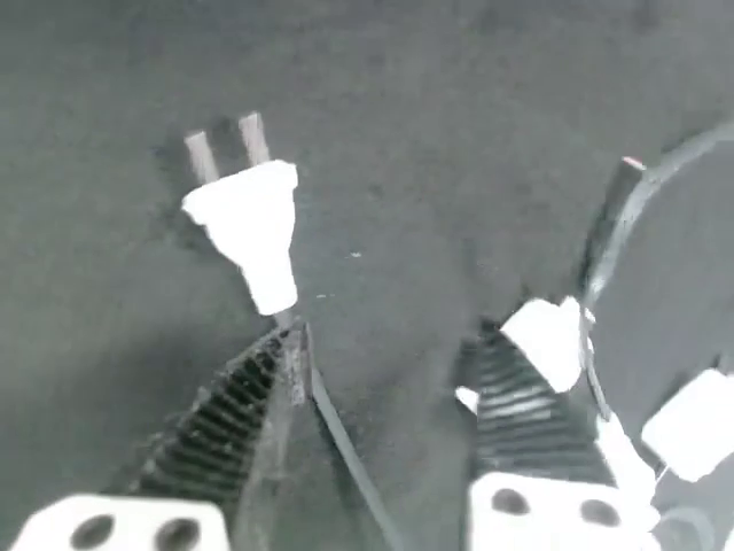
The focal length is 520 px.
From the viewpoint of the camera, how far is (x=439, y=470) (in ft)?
0.703

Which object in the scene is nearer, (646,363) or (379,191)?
(379,191)

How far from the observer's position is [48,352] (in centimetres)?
12.8

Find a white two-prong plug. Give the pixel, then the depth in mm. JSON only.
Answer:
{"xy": [247, 223], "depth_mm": 130}

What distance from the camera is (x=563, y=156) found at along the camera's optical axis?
0.184 meters

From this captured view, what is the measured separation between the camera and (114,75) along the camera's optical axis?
114mm

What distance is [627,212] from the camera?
21.2 centimetres

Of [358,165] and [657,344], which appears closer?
[358,165]

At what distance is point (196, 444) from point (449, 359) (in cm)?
12.3

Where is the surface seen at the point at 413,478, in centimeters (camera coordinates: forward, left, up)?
(20.8, -2.1, -8.4)

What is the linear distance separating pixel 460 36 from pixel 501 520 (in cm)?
12.6

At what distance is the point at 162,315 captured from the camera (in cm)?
13.8

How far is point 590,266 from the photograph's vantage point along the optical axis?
0.213 metres

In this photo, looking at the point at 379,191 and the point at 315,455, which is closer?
the point at 379,191

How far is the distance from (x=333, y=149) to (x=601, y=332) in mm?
159

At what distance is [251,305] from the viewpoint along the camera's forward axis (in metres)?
0.150

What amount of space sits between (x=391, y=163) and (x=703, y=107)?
146 mm

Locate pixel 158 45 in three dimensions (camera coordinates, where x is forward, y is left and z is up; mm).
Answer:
(116, 45, 49)
